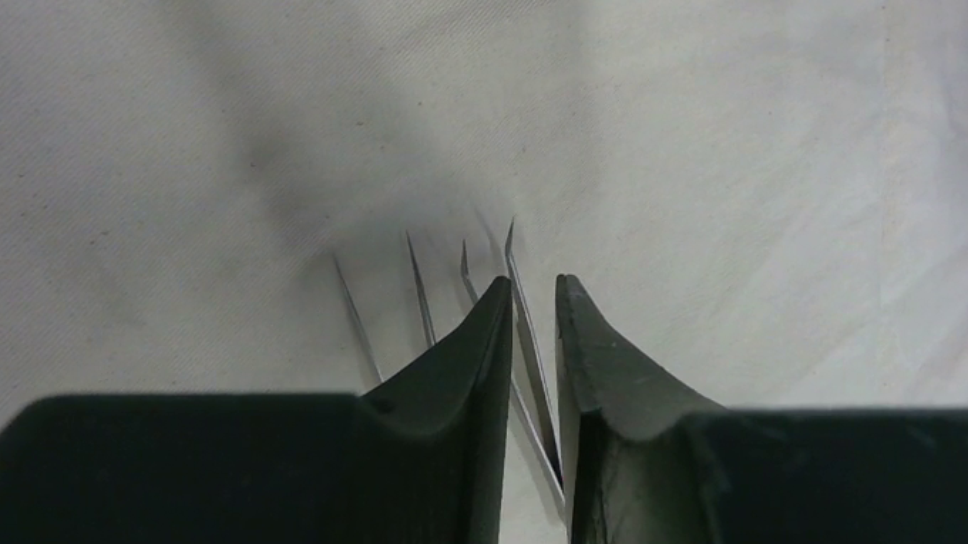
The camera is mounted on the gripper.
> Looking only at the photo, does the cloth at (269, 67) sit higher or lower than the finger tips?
Higher.
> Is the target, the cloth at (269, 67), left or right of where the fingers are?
Left.
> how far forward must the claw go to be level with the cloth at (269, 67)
1.9 centimeters.
